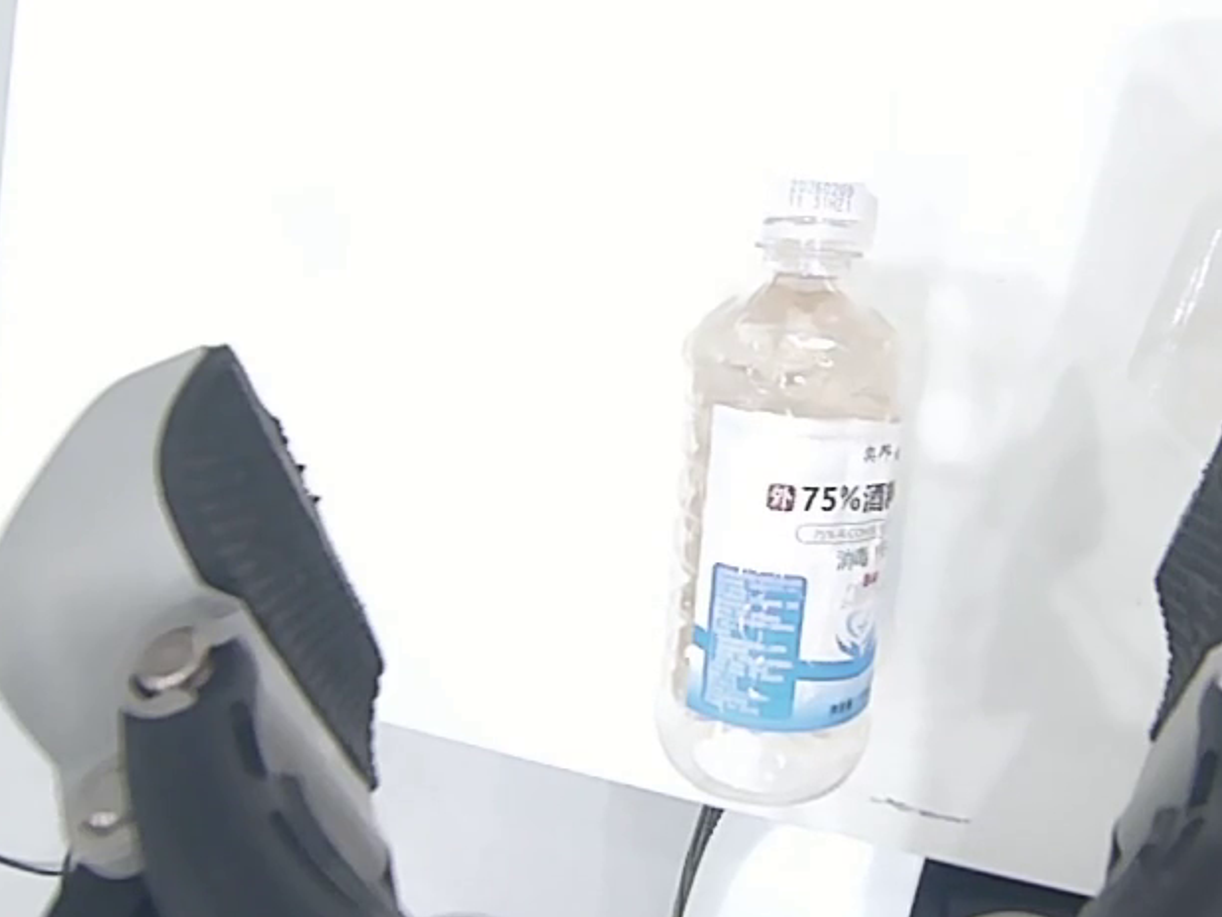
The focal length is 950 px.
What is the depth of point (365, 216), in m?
0.31
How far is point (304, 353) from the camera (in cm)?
32.4
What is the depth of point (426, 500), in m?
0.33
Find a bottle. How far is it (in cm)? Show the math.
Pixel: (791, 369)
Edge pixels: (762, 805), (810, 181)
Size in the image = √((810 − 762)² + (805 − 181)²) = 626 px
Actual size ≈ 17.8 cm
Depth = focal length × actual size / size in the image = 950 × 17.8 / 626 = 27.0 cm
